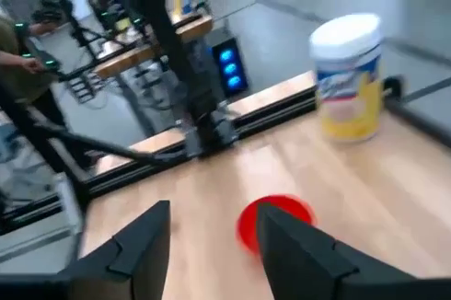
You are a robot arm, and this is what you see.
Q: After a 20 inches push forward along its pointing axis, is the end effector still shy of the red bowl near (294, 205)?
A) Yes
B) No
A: B)
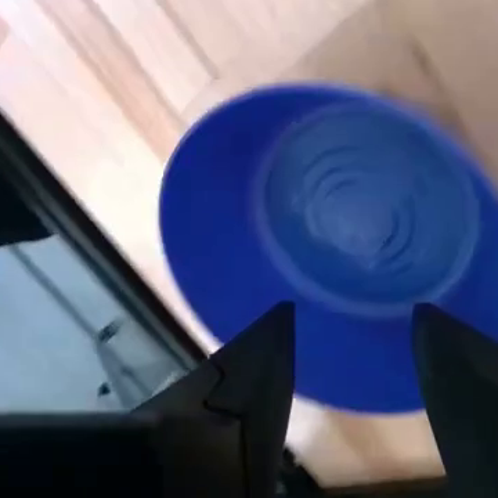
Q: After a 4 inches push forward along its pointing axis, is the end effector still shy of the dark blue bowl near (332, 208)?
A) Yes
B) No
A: B)
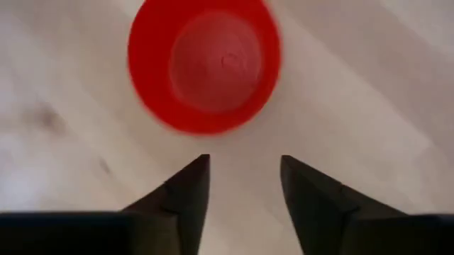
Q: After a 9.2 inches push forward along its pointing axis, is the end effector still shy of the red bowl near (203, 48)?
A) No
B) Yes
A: A)
